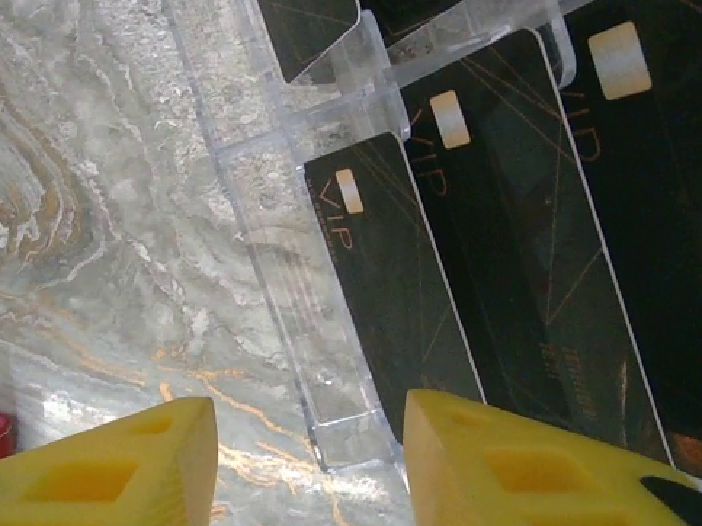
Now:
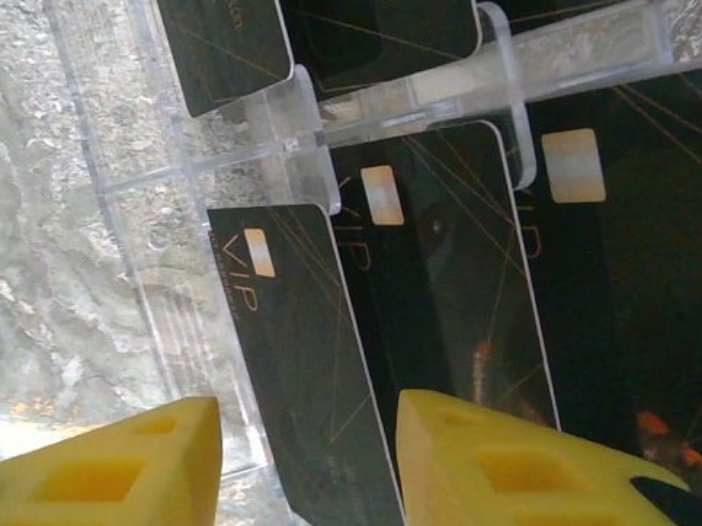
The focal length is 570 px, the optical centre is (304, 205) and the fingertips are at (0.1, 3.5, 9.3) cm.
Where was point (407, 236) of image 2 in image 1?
[475, 152]
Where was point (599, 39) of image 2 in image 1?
out of view
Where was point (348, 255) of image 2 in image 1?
[426, 183]
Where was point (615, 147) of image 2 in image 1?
[656, 35]
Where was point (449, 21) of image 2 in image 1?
out of view
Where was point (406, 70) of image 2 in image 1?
out of view
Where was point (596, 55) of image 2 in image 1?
out of view
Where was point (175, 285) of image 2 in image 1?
[284, 242]
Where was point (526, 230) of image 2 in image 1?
[583, 131]
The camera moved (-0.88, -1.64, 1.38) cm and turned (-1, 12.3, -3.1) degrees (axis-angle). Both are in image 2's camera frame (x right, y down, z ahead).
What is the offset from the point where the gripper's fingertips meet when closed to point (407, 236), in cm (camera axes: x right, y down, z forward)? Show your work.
Same point in image 1: (475, 152)
Lens distortion: small
Corrected for the turn = (475, 152) rotated by (1, -12.3, 3.1) degrees = (351, 150)
Parallax in y = 150 − 236 = -86 px
Pixels from centre = 150 − 205 = -55 px
Depth = (focal length × move down − pixels from centre × move ahead) / parallax = (570 × (-1.64) − (-55) × 1.38) / (-86) = (-934.8 − (-75.9)) / (-86) = -858.9 / (-86) = 10.0 cm
Right of the camera = (x − centre x) × depth / focal length = (407 − 304) × 10.0 / 570 = 1.8 cm
Down from the camera = (y − centre y) × depth / focal length = (236 − 205) × 10.0 / 570 = 0.5 cm
From the fingertips = (right, down, depth) − fingertips = (1.8, 0.5, 10.0) − (0.1, 3.5, 9.3) = (1.7, -3.0, 0.7) cm
Would closing now pinch that exact spot? no
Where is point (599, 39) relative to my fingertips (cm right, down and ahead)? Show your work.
Same point in image 1: out of view, so can't triangulate
Estimated depth ≈ 7.7 cm
Right of the camera = (x − centre x) × depth / focal length = (599 − 304) × 7.7 / 570 = 4.0 cm
Down from the camera = (y − centre y) × depth / focal length = (39 − 205) × 7.7 / 570 = -2.2 cm
From the fingertips = (right, down, depth) − fingertips = (4.0, -2.2, 7.7) − (0.1, 3.5, 9.3) = (3.9, -5.7, -1.6) cm
Would closing now pinch that exact spot? no
